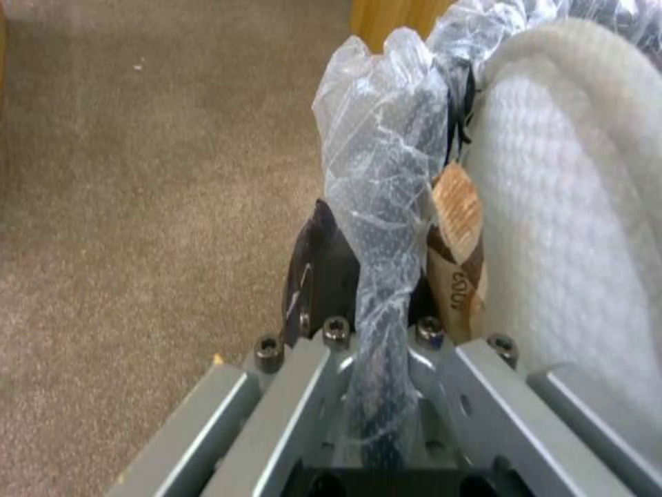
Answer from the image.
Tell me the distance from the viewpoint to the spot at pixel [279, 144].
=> Looks like 551 millimetres.
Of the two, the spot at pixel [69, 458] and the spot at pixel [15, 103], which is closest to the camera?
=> The spot at pixel [69, 458] is in front.
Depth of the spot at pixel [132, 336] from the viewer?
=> That's 344 millimetres.
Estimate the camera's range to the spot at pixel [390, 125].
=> It's 117 millimetres away.
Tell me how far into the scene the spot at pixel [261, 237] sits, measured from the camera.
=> About 449 millimetres.
